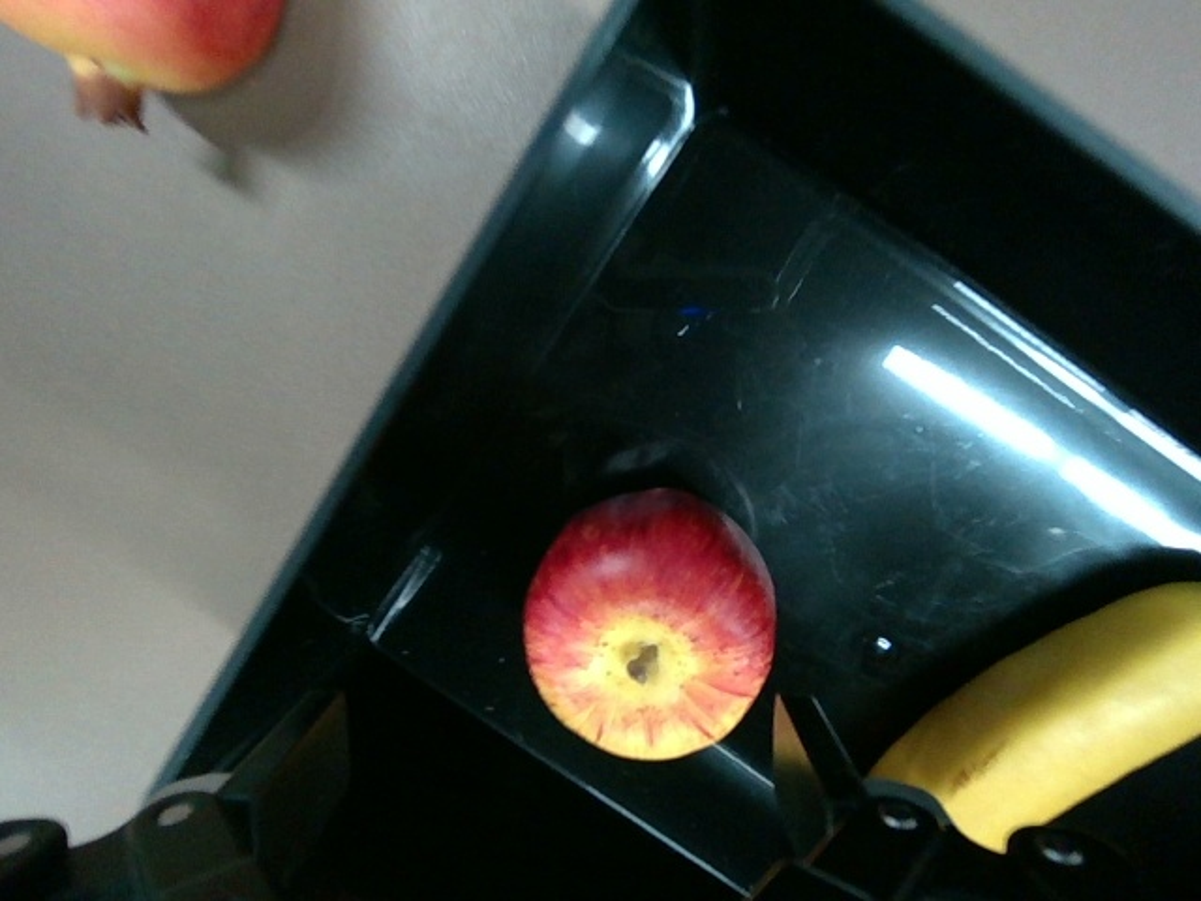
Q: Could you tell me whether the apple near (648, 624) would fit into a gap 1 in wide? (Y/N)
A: N
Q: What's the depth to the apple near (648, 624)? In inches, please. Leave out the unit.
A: 7.1
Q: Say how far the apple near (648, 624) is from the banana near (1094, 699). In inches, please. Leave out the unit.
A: 5.2
